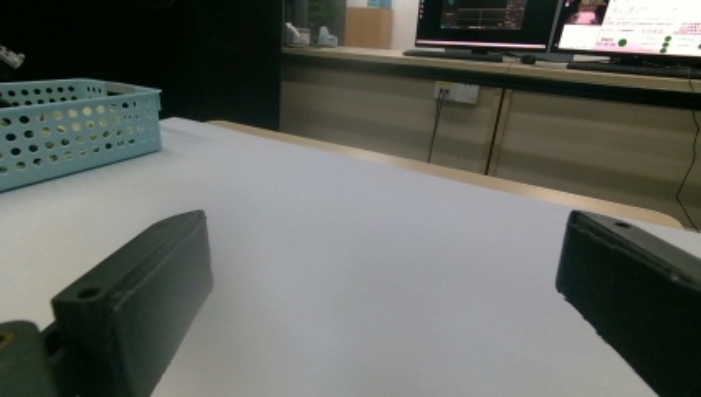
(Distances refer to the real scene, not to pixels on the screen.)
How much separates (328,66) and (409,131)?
46.6 cm

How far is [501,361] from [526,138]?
137.0cm

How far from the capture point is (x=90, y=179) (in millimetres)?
410

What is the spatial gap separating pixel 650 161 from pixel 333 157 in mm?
1259

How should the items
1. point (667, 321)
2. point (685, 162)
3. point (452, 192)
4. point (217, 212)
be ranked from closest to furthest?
point (667, 321)
point (217, 212)
point (452, 192)
point (685, 162)

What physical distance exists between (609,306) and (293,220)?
291 millimetres

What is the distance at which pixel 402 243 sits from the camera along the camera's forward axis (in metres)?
0.314

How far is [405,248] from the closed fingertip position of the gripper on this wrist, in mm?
201

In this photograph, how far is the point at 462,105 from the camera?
1439 millimetres

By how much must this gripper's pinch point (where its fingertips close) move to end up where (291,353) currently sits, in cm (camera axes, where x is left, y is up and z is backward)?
(4.2, -8.3, -9.3)

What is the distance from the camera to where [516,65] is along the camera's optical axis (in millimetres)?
1419

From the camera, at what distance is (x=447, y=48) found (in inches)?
67.84

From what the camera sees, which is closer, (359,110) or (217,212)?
(217,212)

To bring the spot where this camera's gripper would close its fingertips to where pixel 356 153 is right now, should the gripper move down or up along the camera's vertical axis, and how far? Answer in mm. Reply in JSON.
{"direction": "up", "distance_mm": 81}

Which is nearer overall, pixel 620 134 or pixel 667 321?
pixel 667 321

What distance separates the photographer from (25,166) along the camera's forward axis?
39.0 cm

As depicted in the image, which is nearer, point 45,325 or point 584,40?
point 45,325

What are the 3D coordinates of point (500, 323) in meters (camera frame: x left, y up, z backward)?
(-0.097, -0.082, -0.232)

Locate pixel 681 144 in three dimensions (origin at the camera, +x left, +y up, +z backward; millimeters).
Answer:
(-1069, 168, -1150)

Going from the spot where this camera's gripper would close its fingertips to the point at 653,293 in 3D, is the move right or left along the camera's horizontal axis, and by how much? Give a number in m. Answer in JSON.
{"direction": "right", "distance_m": 0.046}

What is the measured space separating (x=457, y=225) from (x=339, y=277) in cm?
14.1

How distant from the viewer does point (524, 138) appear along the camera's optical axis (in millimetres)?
1396

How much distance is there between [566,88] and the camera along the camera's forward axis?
0.975 meters

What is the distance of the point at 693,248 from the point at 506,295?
0.686 feet

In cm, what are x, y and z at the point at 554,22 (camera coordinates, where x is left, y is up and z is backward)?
(-84.1, 71.8, -146.5)

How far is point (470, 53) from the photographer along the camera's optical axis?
1.652 metres

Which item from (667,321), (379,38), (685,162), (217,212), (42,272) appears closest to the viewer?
(667,321)
